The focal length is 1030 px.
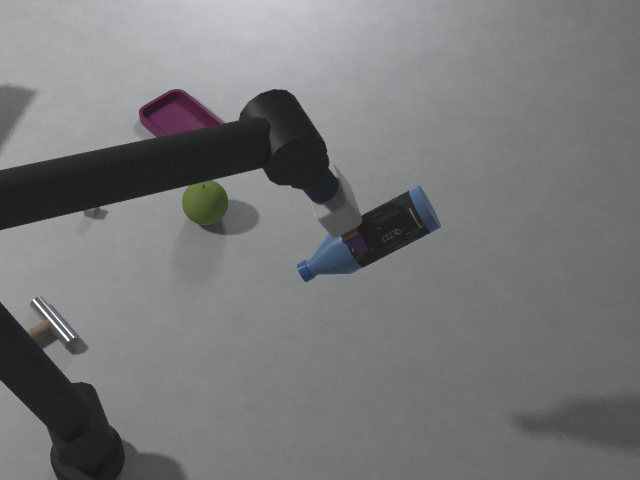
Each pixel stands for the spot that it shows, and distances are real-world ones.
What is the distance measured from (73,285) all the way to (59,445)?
412 mm

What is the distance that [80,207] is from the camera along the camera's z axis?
114.9 centimetres

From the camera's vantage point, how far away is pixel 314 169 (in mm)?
1299

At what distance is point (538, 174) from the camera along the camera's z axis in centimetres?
199.0

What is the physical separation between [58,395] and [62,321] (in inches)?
14.39

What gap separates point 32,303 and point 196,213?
32.4 cm

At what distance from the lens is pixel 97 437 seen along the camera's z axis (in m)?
1.46

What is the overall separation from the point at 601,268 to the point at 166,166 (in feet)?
3.16

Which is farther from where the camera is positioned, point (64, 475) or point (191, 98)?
point (191, 98)

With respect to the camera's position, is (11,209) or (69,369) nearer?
(11,209)

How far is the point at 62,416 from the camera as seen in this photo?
1406 mm

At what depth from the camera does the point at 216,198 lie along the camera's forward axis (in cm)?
184.1

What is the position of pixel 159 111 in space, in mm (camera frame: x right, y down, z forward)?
(-324, -259, 2069)

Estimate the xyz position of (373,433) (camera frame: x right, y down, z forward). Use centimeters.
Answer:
(8.5, 30.8, 163.1)

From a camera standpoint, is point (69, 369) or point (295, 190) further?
point (295, 190)

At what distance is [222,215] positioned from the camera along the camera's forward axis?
6.114 ft

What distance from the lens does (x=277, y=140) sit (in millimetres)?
1244

